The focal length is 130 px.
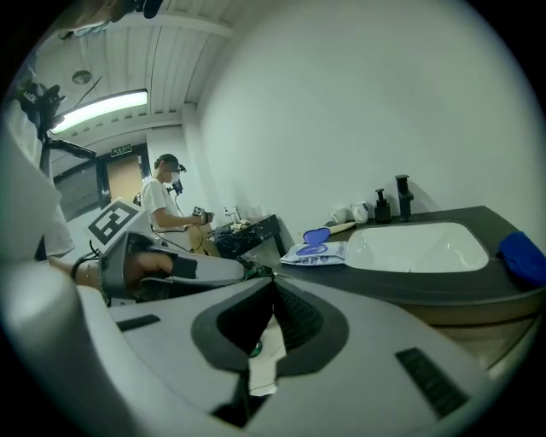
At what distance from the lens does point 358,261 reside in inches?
12.98

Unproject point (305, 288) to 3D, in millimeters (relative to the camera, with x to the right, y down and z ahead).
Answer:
(23, 50, 80)

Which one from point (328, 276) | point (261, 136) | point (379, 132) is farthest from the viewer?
point (261, 136)

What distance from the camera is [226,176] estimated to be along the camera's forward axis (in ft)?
4.513

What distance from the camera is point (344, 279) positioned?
0.271 meters

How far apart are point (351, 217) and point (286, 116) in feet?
2.271

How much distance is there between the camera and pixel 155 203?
0.597 m

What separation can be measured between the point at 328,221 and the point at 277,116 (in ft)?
2.391

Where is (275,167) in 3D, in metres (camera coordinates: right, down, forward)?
(0.024, -0.337, 0.857)

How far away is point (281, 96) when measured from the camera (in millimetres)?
625

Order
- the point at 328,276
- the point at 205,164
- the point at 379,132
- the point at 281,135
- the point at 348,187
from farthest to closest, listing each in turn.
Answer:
the point at 205,164 → the point at 281,135 → the point at 348,187 → the point at 379,132 → the point at 328,276

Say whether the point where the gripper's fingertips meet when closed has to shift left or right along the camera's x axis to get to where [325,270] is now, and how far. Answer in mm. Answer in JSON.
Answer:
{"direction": "right", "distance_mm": 154}

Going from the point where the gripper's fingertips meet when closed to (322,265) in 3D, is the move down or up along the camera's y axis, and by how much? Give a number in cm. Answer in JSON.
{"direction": "down", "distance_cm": 9.4}

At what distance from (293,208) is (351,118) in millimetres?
619

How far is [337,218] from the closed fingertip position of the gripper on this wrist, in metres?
0.586

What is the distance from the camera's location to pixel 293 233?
3.105ft

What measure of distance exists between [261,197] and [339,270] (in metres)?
0.864

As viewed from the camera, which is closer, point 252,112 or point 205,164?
point 252,112

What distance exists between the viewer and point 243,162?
108.9 cm

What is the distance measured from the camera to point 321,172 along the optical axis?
0.652 meters

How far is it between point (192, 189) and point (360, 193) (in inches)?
77.87

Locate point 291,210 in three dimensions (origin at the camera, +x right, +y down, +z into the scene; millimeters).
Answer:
(131, -42, 890)

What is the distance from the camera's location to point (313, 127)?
58.6cm

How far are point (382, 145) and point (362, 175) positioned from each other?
0.160 metres

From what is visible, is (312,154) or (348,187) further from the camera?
(312,154)

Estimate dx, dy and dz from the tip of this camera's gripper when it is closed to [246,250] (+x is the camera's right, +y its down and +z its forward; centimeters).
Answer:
(-16.4, 16.8, 70.3)

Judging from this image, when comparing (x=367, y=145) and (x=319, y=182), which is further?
(x=319, y=182)
